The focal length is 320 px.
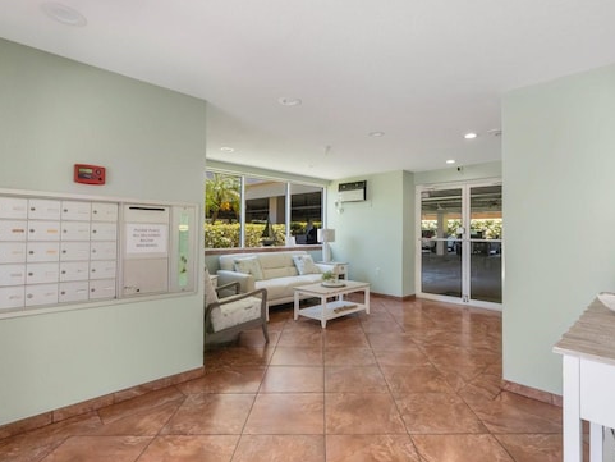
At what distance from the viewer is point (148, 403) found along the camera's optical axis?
95.8 inches

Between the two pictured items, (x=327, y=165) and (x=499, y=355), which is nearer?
(x=499, y=355)

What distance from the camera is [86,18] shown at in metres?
1.81

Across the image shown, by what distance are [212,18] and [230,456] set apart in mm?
2396

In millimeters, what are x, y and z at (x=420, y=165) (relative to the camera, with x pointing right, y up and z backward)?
(1979, 1139, -5520)

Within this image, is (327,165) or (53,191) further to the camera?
(327,165)

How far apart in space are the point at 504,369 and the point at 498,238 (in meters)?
3.31

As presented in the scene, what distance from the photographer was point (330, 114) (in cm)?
311

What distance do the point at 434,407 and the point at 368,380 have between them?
59 cm

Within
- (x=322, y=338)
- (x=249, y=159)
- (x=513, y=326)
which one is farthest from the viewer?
(x=249, y=159)

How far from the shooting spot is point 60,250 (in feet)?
7.28

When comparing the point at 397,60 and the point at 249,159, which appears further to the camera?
the point at 249,159

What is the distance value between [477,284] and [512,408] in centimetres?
365

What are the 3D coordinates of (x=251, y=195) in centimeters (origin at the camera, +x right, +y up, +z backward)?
(-102, 68, -611)

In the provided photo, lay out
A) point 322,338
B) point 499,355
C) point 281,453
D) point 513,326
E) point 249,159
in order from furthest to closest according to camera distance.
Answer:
point 249,159, point 322,338, point 499,355, point 513,326, point 281,453

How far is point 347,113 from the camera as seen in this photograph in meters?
3.07

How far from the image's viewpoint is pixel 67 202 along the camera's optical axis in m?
2.23

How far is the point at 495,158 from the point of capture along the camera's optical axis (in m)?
4.86

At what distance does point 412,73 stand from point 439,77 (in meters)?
0.22

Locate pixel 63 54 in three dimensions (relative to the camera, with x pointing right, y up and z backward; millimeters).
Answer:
(-1581, 1153, -2185)

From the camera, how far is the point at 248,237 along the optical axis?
6.06 m

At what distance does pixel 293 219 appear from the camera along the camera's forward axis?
6830 millimetres

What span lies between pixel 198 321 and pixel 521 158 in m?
2.96
